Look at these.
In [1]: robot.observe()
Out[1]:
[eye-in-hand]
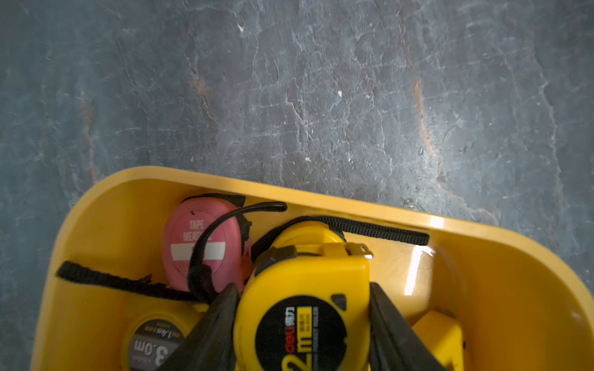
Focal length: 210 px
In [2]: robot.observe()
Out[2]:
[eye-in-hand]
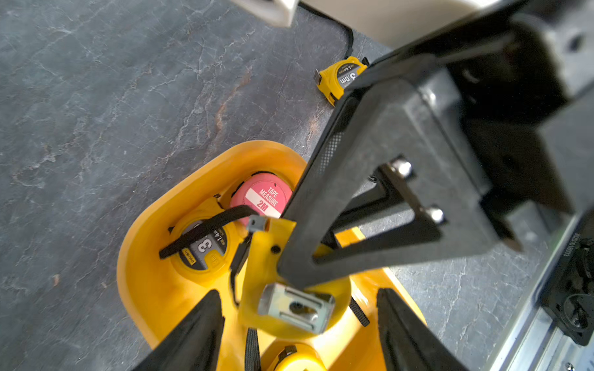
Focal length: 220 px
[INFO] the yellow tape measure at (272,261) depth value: 0.10 m
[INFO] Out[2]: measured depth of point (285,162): 0.20 m
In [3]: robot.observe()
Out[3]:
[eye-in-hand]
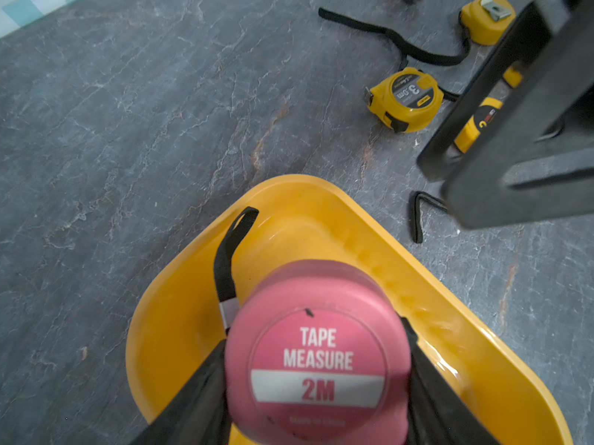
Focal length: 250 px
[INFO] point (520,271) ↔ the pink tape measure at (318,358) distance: 0.25 m
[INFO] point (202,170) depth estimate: 0.25 m
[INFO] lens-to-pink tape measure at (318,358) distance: 0.07 m
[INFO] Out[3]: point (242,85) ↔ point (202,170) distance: 0.10 m
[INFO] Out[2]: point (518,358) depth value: 0.26 m
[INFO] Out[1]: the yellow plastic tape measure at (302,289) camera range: 0.07 m
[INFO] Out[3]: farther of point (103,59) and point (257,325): Point (103,59)
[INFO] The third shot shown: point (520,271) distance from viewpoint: 0.22 m
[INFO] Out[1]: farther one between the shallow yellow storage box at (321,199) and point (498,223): Point (498,223)
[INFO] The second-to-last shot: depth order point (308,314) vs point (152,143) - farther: Point (152,143)
